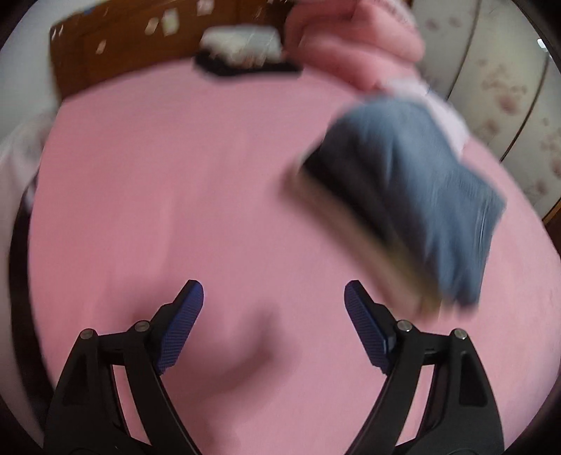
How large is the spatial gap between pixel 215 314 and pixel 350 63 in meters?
0.900

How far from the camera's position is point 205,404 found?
4.51 inches

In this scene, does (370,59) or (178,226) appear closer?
(178,226)

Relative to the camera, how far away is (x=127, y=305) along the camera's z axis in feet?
0.472

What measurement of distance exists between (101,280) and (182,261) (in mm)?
91

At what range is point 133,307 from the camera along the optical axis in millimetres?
144

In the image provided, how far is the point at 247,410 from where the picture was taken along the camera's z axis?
0.378 ft

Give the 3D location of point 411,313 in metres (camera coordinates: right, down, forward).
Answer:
(0.144, 0.093, 0.185)

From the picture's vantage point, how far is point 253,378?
0.438 feet

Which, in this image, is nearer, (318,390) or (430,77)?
(318,390)

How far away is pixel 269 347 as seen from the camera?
14.9cm

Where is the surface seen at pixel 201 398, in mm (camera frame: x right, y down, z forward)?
(-57, 131, 117)

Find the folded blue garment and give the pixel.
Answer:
[414, 182]

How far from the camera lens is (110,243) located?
0.563 ft

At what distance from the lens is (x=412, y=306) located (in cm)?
18.5

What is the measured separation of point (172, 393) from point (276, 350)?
0.305ft

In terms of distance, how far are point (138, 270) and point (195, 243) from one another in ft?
0.200

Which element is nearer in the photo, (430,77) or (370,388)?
(370,388)
